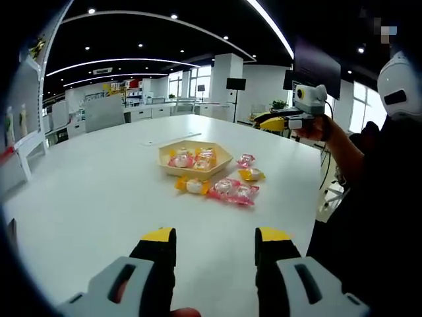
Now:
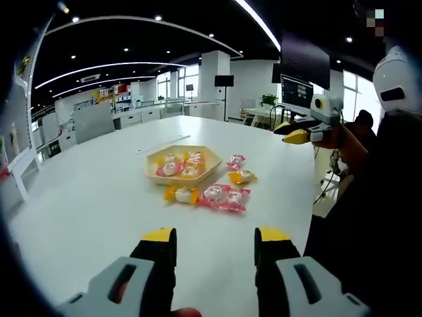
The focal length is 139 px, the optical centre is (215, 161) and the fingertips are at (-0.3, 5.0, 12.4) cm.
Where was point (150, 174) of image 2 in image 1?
[162, 164]
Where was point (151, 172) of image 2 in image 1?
[164, 163]
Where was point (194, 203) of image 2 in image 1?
[204, 194]
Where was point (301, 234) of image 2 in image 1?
[304, 233]
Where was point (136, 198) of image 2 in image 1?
[146, 186]
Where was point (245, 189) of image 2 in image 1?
[254, 186]
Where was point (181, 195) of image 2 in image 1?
[193, 186]
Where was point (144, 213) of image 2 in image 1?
[153, 201]
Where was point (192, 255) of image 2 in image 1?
[199, 245]
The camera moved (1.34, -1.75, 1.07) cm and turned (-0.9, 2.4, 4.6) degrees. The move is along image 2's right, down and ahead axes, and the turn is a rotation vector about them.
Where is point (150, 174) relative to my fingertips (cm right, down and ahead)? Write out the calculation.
Match in image 1: (162, 164)
Lens distortion: small
With the camera's turn undone = (162, 164) rotated by (0.9, -2.4, -4.6) degrees = (156, 166)
Disparity in y = 166 - 174 = -8 px, too small to triangulate
Depth by eye ~ 29.8 cm
Right of the camera ~ -15.2 cm
Down from the camera ~ 3.2 cm
Offset = (right, down, depth) - fingertips = (-15.2, 3.2, 29.8) - (-0.3, 5.0, 12.4) = (-14.9, -1.8, 17.4) cm
If I closed now, would that point be between the fingertips? no
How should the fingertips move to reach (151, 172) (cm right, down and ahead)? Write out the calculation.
Match in image 1: (164, 163)
Lens distortion: small
With the camera's turn undone = (164, 163) rotated by (0.9, -2.4, -4.6) degrees = (158, 165)
Disparity in x = 158 - 151 = 7 px, too small to triangulate
Depth by eye ~ 32.1 cm
Right of the camera ~ -15.8 cm
Down from the camera ~ 2.9 cm
Offset = (right, down, depth) - fingertips = (-15.8, 2.9, 32.1) - (-0.3, 5.0, 12.4) = (-15.5, -2.1, 19.7) cm
If I closed now, would that point be between the fingertips? no
